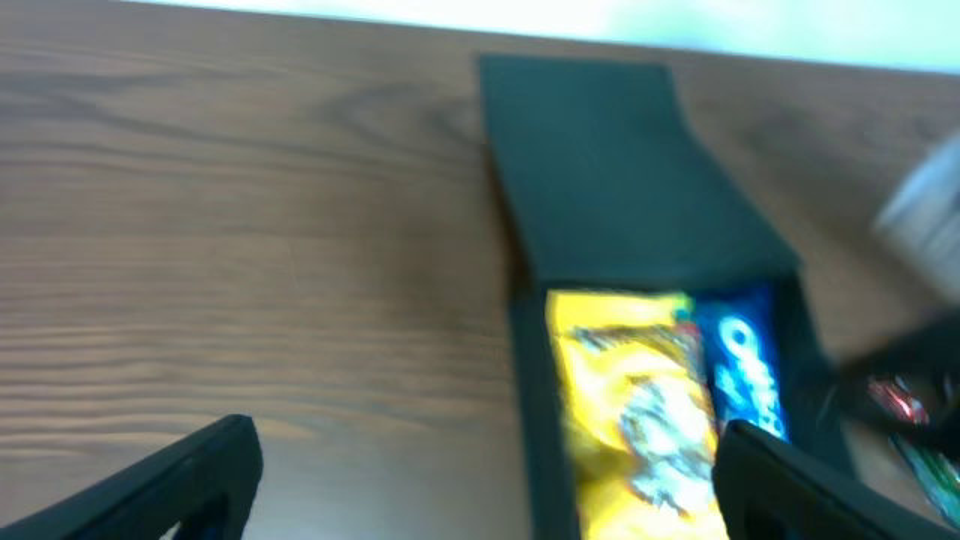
For the fingers to line up with the blue packet at (731,314), the hand should shift 183 millimeters right.
Measured against the claw, the yellow packet at (638,420) lies right.
Depth-wise, along the approach, the yellow packet at (638,420) lies in front of the fingers by 146 millimeters.
The fingertips would come level with the blue packet at (731,314) after a forward move of 237 millimeters.
